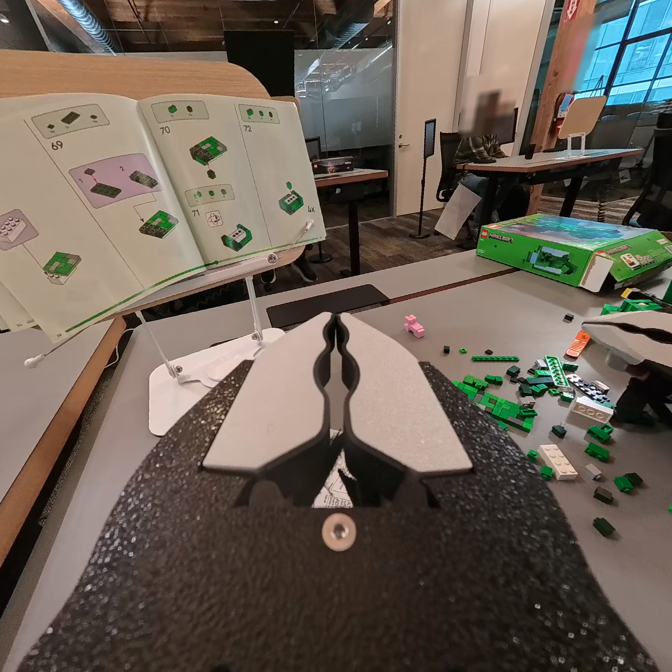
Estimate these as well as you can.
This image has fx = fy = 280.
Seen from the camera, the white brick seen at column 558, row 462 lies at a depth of 10.8 in.
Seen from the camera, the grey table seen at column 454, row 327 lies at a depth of 19.8 in.
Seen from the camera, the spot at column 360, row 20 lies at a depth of 120.0 in.
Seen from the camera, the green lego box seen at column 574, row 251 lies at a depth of 22.2 in.
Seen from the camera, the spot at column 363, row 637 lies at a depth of 1.5 in.
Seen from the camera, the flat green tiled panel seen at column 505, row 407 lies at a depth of 13.4 in.
